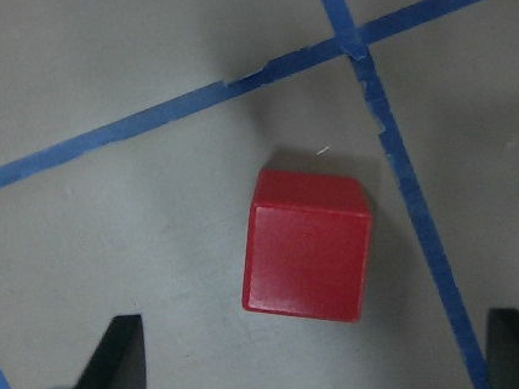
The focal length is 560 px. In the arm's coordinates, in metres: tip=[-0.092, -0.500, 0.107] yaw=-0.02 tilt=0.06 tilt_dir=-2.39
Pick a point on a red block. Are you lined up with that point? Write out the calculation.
Red block: pixel (311, 218)
Spot straight below the gripper: (306, 240)
Offset right in the picture ≈ 0.002 m
Offset up in the picture ≈ 0.009 m
Picture right, in the arm's axes = (cos(yaw), sin(yaw)) = (cos(-0.02), sin(-0.02)) = (1.000, -0.020)
Picture up, in the arm's axes = (-sin(yaw), cos(yaw)) = (0.020, 1.000)
Move = offset right × picture right + offset up × picture up = 0.002 × (1.000, -0.020) + 0.009 × (0.020, 1.000) = (0.002, 0.009) m
Goal = tip + move = (-0.092, -0.500) + (0.002, 0.009) = (-0.090, -0.491) m
Length of the move = √(0.002² + 0.009²) = 0.009 m
Lined up (within 0.02 m)? 0.009 < 0.02, so yes
